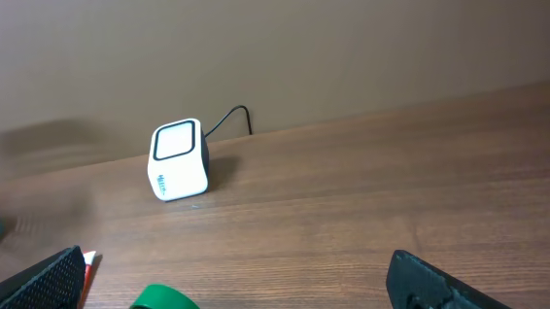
Tell me which way, left or right, the TCP should go for the green cap. -> left
Estimate how much forward motion is left before the fingertips draw even with the green cap. Answer in m. Number only. -> 0.100
wrist cam says up or down from the gripper's centerline for the green cap? -> down
